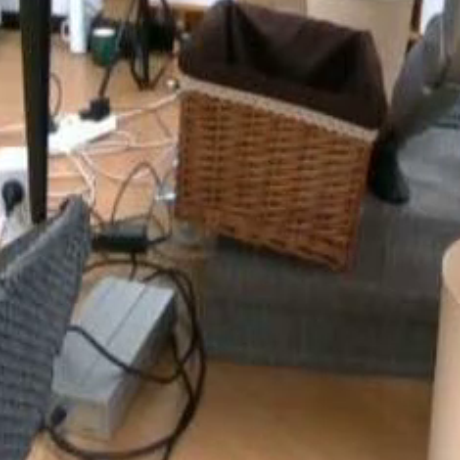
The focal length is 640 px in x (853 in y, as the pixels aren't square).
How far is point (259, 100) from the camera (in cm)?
95.5
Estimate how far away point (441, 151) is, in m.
1.532
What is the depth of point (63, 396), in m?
0.854
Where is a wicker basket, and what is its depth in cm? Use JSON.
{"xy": [273, 171], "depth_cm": 99.6}
